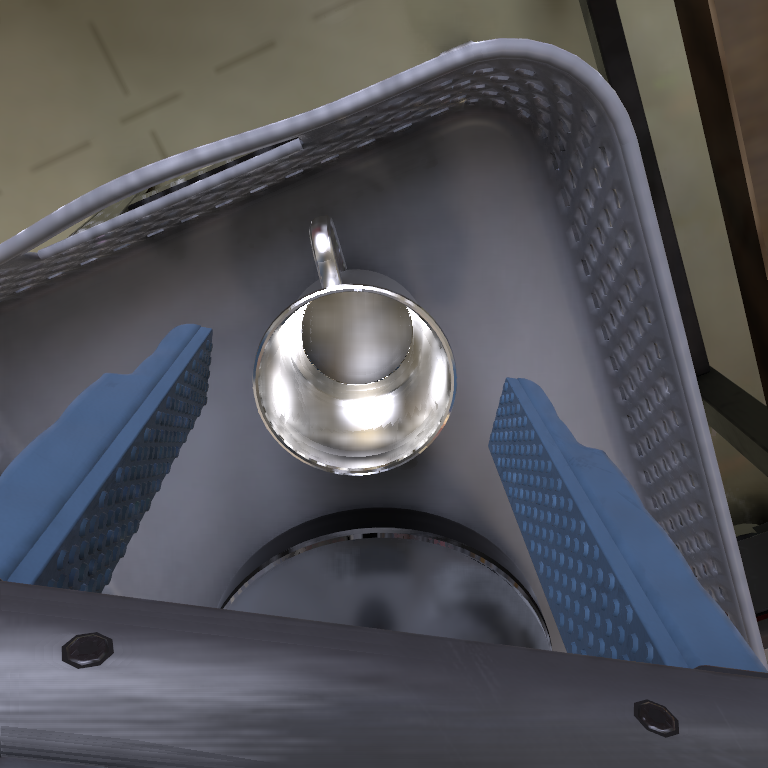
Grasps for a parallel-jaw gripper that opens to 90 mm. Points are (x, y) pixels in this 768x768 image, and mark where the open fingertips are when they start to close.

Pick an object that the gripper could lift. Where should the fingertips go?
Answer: [[231, 349], [479, 357]]

